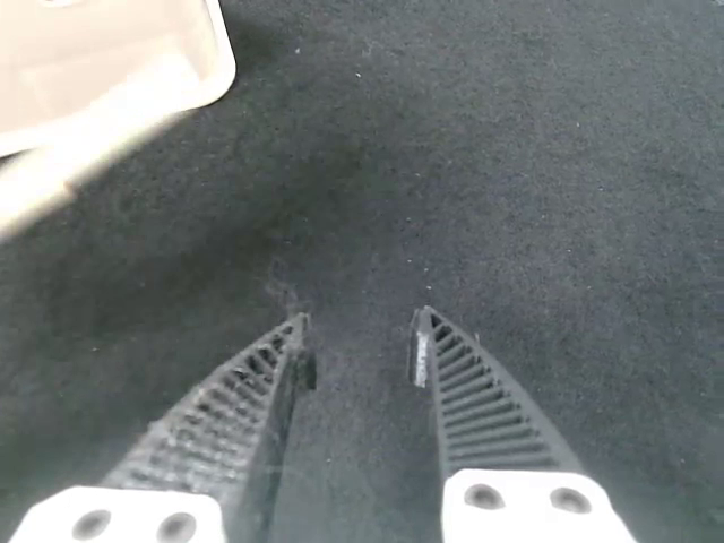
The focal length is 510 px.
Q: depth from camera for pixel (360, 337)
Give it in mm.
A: 177 millimetres
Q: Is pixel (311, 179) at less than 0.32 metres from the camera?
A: yes
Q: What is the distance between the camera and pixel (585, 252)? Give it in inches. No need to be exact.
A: 7 inches
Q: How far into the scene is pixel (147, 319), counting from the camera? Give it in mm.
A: 181 millimetres
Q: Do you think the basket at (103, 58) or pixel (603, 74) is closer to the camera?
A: the basket at (103, 58)
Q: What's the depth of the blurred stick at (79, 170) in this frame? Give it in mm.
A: 202 millimetres
